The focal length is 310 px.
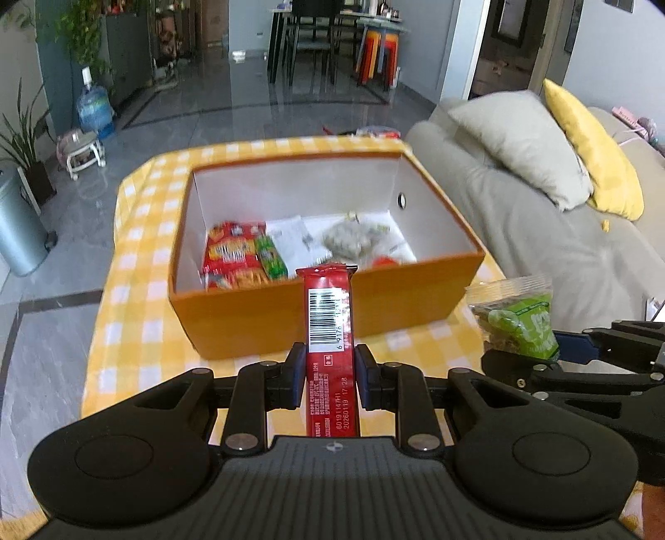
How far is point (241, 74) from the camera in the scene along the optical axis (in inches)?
104.34

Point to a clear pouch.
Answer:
(349, 243)

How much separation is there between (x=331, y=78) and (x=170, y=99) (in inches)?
59.07

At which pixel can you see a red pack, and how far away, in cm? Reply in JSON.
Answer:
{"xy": [233, 258], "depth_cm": 35.6}

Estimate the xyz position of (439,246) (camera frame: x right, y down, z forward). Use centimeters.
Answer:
(12.9, -4.0, 36.6)

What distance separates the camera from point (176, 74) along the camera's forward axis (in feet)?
9.35

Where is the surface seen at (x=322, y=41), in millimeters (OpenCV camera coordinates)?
(-114, -2278, 2344)

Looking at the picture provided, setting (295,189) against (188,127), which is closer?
(295,189)

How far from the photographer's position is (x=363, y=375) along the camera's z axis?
0.12m

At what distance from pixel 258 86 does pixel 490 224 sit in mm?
2530

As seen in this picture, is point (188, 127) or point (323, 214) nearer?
point (323, 214)

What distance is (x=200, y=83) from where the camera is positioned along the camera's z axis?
8.126 feet

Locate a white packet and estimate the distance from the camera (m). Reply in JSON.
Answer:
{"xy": [291, 241], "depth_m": 0.375}

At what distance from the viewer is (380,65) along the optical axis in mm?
2219

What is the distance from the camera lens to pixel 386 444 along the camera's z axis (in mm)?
60

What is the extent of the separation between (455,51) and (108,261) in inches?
97.64

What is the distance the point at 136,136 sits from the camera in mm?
1616

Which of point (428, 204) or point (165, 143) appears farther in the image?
point (165, 143)

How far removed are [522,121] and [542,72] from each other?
7.573 ft

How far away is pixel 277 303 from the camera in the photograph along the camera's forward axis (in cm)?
25.3

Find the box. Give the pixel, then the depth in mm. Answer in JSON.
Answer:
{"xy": [266, 316], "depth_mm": 264}
